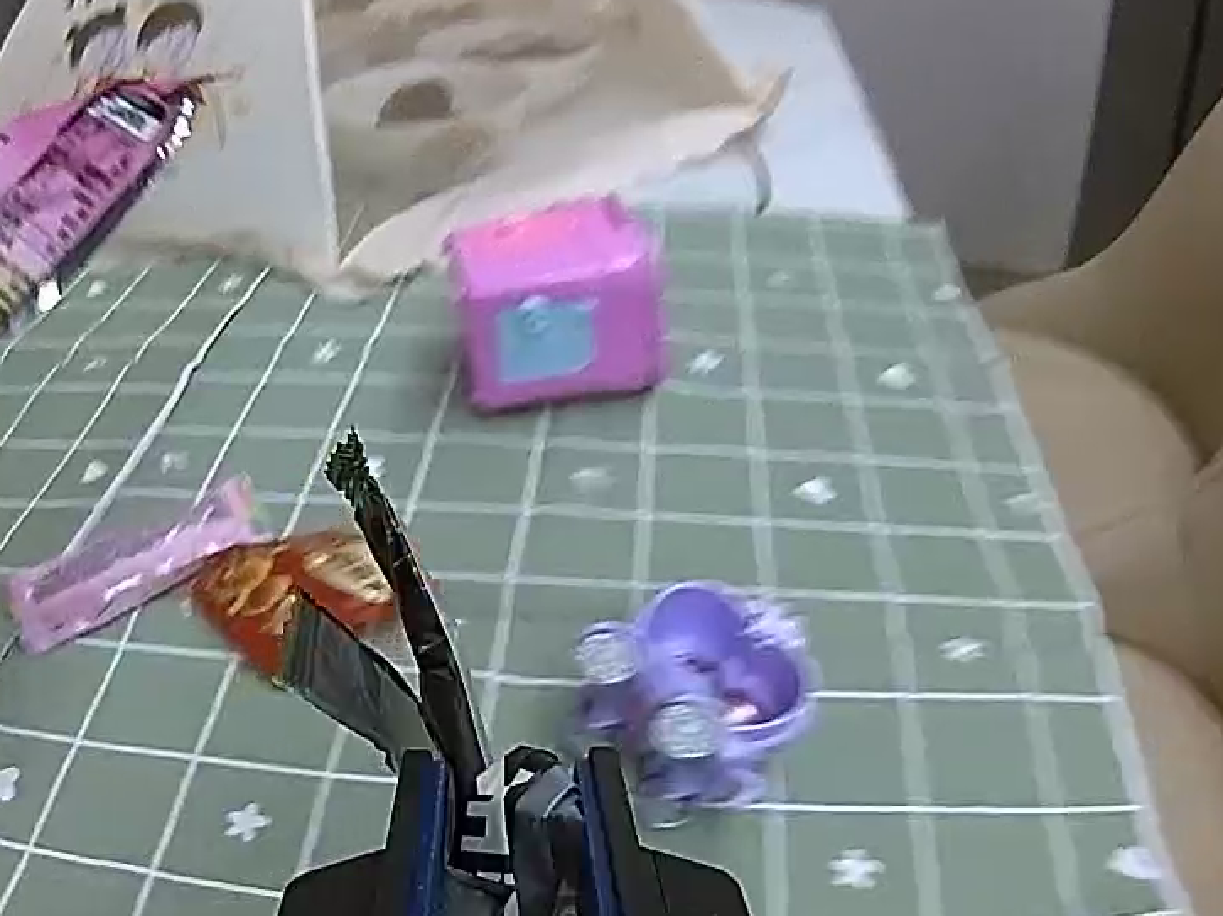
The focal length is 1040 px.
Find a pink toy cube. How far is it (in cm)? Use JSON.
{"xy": [554, 304], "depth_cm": 45.0}
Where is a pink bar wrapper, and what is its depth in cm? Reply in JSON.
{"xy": [132, 565], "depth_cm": 40.5}
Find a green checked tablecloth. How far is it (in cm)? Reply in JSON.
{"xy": [840, 574], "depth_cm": 40.0}
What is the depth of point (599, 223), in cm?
46.3
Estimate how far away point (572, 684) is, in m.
0.37
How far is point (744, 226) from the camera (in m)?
0.64
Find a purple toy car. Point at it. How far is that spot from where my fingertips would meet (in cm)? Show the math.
Where the fingertips would meet: pixel (512, 814), depth: about 12.9 cm
Purple toy car: pixel (697, 684), depth: about 30.6 cm
Forward = object depth - fingertip depth = 30.6 - 12.9 = 17.7 cm
Right of the fingertips: about 5.7 cm
Down from the fingertips: about 1.0 cm
Total distance = sqrt(forward^2 + right^2 + down^2) = sqrt(17.7^2 + 5.7^2 + 1.0^2) = 18.6 cm
